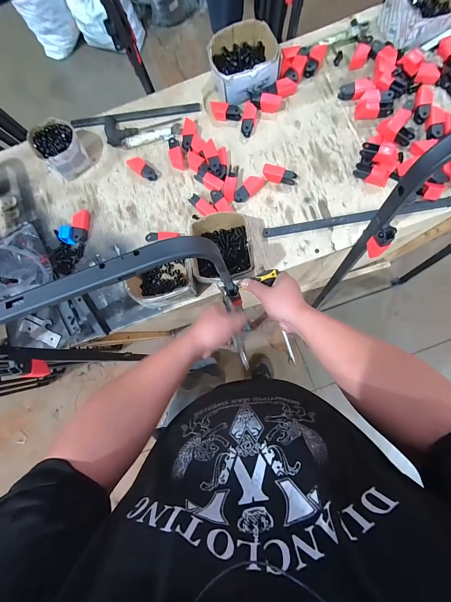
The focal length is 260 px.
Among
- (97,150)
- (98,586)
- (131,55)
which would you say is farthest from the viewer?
(97,150)

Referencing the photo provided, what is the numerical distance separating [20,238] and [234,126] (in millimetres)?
655

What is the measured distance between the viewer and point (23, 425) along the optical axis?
57.94 inches

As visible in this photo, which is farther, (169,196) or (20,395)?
(20,395)

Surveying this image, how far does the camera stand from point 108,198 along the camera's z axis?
0.726 meters

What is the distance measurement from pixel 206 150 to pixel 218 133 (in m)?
0.101

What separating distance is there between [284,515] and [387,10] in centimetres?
115.9

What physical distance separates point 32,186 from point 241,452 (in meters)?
0.875

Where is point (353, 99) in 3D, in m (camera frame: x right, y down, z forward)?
(0.349, -0.546, 0.706)

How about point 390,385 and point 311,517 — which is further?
point 390,385

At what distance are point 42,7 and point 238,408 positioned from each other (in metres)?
2.595

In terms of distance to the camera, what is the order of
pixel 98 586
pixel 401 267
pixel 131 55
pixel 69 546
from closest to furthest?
pixel 98 586 → pixel 69 546 → pixel 131 55 → pixel 401 267

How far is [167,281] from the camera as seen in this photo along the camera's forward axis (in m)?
0.667

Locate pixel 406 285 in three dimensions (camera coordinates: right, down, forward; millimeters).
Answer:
(919, -80, 1318)

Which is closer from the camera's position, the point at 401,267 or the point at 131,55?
the point at 131,55

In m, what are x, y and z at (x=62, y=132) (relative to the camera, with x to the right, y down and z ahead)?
(-0.435, -0.449, 0.695)

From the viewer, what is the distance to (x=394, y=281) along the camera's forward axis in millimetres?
1341

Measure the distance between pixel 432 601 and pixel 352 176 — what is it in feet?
2.478

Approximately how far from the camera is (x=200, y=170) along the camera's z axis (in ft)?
2.243

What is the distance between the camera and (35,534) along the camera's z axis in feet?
0.706

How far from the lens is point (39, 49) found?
5.878 feet

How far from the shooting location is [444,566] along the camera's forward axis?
153 millimetres

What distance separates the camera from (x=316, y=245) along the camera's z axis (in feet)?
2.136
